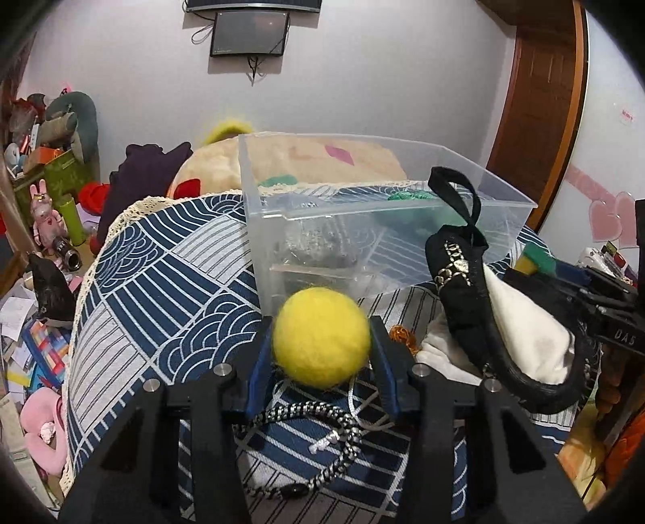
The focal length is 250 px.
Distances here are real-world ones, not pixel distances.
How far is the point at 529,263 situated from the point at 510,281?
55mm

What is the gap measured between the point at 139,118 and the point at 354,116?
4.353ft

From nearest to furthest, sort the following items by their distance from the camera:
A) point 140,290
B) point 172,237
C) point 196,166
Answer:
1. point 140,290
2. point 172,237
3. point 196,166

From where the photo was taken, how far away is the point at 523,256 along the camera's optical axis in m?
0.142

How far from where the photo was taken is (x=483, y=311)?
8.9cm

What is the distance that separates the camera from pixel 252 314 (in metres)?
0.149

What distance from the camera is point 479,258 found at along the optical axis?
0.107m

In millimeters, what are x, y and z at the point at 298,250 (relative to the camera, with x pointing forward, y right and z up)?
(113, -11, 5)

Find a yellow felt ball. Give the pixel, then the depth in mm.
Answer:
(321, 338), 97 mm

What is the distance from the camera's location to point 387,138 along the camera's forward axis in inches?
10.01

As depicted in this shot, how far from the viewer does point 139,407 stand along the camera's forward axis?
0.163 ft

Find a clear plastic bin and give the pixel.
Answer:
(363, 246)

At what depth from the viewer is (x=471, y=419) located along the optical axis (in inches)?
2.34

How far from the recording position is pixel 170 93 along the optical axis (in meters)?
0.943

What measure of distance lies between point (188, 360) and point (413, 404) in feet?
0.390

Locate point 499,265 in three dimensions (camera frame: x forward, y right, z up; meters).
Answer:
(0.207, 0.180, -0.005)

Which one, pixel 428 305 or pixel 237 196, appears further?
pixel 237 196

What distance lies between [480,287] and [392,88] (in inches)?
66.96

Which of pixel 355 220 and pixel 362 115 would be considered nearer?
pixel 355 220
